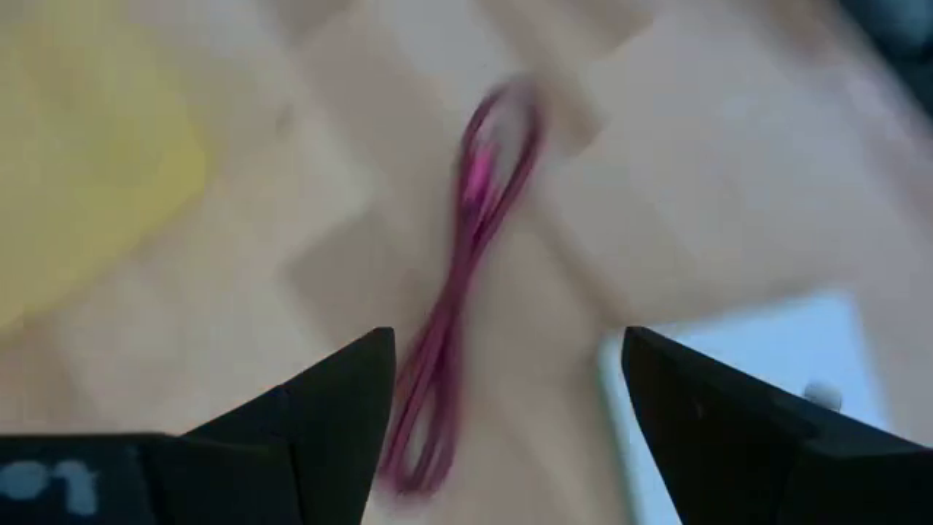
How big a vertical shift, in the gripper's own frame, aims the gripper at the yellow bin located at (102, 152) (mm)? up: 34 mm
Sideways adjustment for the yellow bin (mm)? left: 161 mm
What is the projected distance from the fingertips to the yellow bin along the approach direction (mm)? 99 mm
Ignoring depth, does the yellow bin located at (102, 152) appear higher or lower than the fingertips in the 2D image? higher
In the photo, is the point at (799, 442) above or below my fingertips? below
